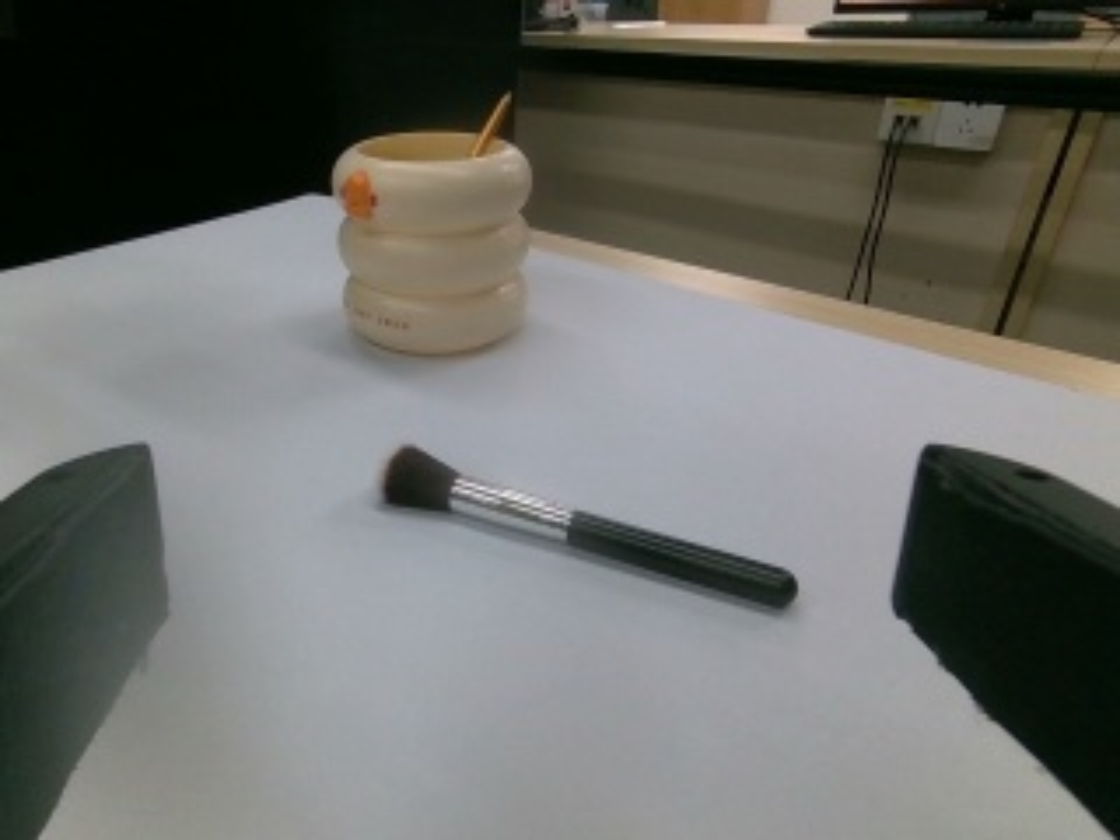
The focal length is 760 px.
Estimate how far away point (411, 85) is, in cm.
124.4
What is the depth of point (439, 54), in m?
1.269
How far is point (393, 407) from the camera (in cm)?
35.5
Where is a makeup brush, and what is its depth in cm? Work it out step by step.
Location: (428, 484)
Edge pixels: (386, 469), (784, 601)
Size in the image = sqrt((784 - 386)^2 + (601 - 469)^2) = 419 px
Real size ≈ 14.2 cm
Depth = focal length * real size / size in the image = 760 * 14.2 / 419 = 25.8 cm
